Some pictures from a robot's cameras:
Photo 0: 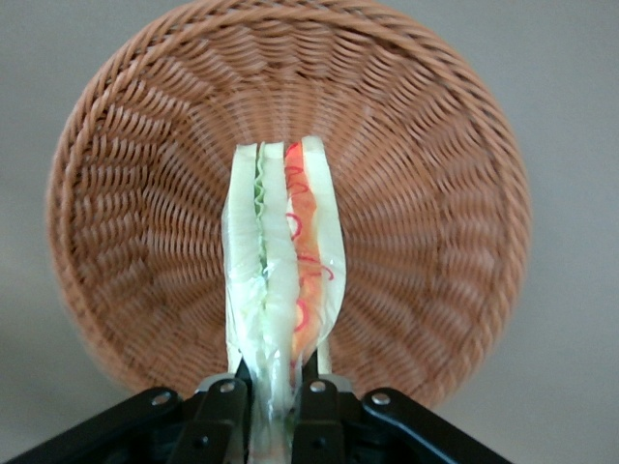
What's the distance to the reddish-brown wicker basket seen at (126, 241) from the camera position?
~10.5 inches.
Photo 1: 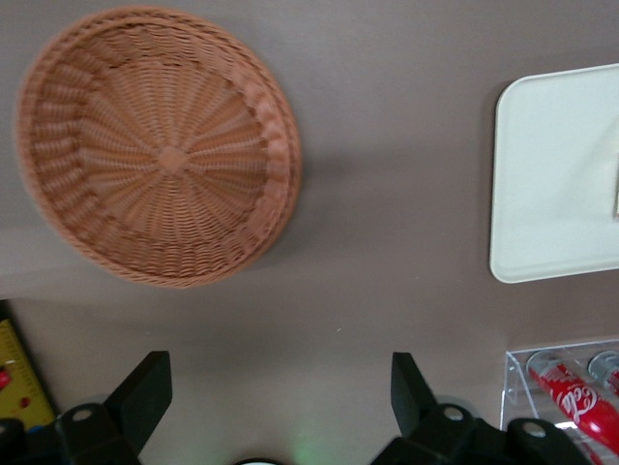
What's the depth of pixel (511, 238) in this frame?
~19.7 inches.
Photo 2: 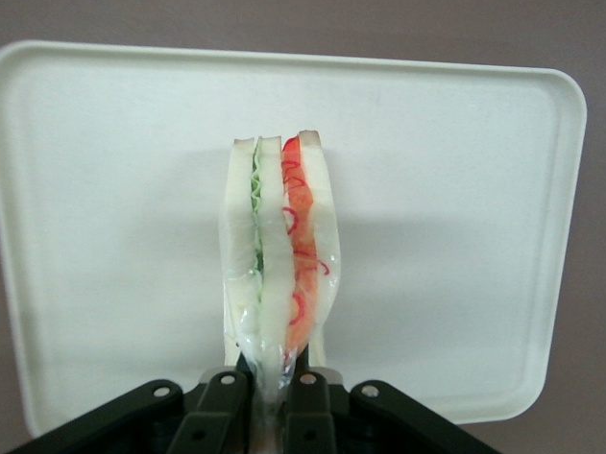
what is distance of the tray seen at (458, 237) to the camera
~10.6 inches.
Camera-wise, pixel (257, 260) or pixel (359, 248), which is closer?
Pixel (257, 260).
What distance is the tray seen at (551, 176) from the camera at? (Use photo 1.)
~18.6 inches.
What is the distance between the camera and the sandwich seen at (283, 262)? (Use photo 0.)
~5.6 inches.
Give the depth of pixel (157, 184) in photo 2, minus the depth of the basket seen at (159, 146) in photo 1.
-7.7 inches.
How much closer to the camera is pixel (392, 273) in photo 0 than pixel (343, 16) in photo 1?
4.9 inches.
